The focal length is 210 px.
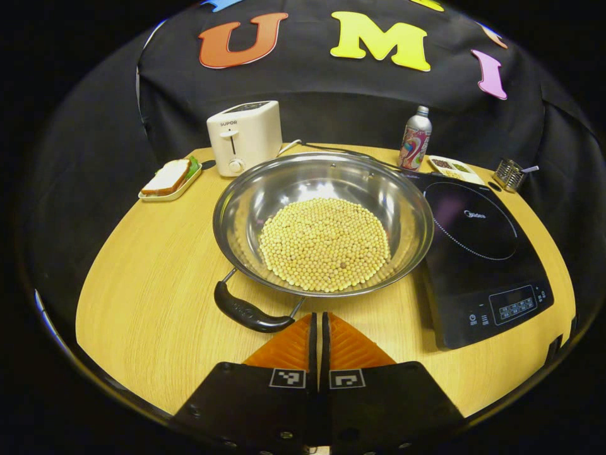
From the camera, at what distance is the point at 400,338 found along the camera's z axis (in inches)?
6.50

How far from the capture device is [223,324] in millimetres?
187

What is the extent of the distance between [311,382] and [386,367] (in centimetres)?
3.3

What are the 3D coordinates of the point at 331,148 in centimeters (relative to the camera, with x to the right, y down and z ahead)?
(7.2, -24.5, 50.7)

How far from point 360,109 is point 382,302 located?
622 mm

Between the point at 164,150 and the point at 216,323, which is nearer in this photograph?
the point at 216,323

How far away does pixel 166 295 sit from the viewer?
20.8 centimetres

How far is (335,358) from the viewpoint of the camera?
0.083 meters

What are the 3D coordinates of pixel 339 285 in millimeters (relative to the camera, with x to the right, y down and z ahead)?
(39, 71, 206)

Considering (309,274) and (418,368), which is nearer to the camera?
(418,368)

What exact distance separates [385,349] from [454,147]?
76.7 centimetres

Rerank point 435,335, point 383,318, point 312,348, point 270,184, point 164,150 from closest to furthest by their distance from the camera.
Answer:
point 312,348
point 435,335
point 383,318
point 270,184
point 164,150

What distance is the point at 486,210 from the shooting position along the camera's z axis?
0.772ft

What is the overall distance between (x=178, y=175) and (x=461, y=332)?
1.762 ft

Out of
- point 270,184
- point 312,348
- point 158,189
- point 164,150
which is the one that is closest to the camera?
point 312,348

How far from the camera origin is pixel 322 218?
27.7 cm

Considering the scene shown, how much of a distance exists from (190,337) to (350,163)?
0.338m

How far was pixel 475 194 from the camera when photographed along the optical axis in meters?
0.268

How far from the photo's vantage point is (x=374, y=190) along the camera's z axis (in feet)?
0.905

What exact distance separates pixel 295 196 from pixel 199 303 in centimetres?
21.6

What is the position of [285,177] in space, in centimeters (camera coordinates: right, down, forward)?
(-2.8, -8.4, 29.3)

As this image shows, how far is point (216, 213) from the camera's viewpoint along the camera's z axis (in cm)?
21.2

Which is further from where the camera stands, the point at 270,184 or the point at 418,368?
the point at 270,184
